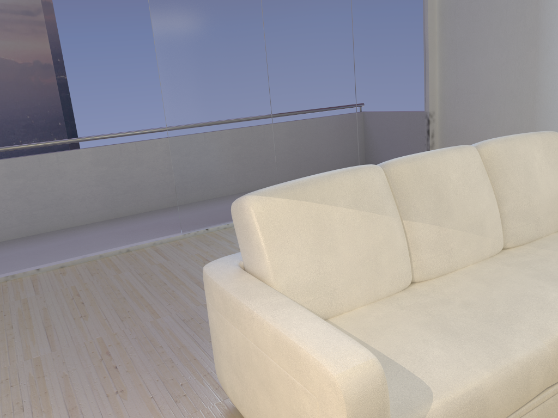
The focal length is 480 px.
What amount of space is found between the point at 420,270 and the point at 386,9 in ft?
12.4

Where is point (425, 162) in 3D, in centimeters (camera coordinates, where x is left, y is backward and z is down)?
(-61, -201, -19)

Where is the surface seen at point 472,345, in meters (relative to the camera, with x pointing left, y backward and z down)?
(-0.58, -1.45, 0.41)

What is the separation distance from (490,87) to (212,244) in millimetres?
3195

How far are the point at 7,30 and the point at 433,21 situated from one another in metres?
7.54

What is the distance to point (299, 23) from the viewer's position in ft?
14.5

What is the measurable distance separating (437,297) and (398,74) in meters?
3.83

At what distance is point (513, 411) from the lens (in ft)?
4.56

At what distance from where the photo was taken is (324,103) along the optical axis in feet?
15.4

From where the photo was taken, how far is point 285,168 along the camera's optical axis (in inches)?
181

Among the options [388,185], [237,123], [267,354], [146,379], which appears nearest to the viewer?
[267,354]

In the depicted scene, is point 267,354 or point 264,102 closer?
point 267,354

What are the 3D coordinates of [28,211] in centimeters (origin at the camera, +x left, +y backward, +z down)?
(235, -452, 2)

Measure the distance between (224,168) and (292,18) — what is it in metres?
1.50

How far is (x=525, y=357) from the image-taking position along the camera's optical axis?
1406mm

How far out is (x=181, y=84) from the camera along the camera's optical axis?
3948 mm

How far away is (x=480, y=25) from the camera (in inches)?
189

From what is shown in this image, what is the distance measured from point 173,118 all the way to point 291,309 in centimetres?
293

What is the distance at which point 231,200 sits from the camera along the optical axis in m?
4.36

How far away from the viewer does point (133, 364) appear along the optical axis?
224 cm

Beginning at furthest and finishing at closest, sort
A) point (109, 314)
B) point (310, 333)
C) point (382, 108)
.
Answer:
1. point (382, 108)
2. point (109, 314)
3. point (310, 333)

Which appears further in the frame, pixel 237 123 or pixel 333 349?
pixel 237 123

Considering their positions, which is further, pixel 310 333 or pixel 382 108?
pixel 382 108
